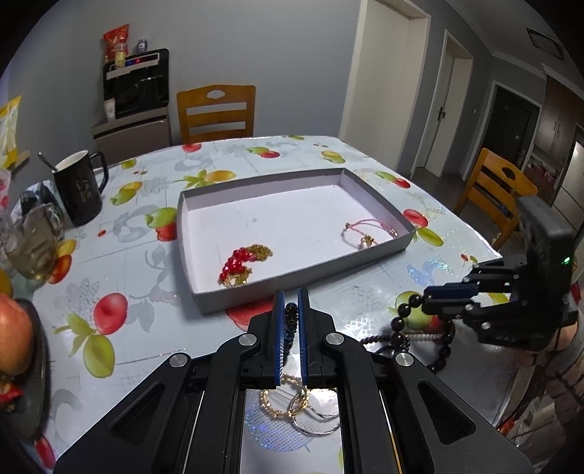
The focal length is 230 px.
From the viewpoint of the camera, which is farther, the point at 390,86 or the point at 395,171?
the point at 395,171

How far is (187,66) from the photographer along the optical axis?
2.906ft

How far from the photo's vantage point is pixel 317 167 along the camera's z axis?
0.48 meters

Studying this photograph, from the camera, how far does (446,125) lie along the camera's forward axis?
238.1 centimetres

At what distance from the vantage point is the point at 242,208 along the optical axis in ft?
1.09

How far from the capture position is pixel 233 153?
0.51m

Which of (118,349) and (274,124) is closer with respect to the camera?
(118,349)

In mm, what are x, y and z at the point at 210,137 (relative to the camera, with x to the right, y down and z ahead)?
(-428, -546, 1037)

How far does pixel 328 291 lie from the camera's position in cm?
24.0

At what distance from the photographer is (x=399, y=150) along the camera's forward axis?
2.09 meters

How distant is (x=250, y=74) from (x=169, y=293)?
139.8cm

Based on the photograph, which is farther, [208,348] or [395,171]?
[395,171]

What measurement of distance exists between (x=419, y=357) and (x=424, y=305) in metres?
0.06

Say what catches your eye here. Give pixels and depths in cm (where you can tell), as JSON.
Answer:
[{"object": "shallow grey tray", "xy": [204, 292]}, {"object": "counter", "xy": [329, 153], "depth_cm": 56.6}, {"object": "dark blue braided bracelet", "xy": [290, 321]}, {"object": "black mug", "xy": [78, 190]}, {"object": "pink cord bracelet", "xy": [369, 232]}, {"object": "wooden chair", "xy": [216, 113], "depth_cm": 98.0}]

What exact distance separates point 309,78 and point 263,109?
404 mm

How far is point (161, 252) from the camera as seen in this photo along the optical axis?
25.5 centimetres

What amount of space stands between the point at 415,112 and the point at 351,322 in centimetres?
246.2

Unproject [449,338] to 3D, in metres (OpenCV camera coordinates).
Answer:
(0.170, 0.106, 0.183)
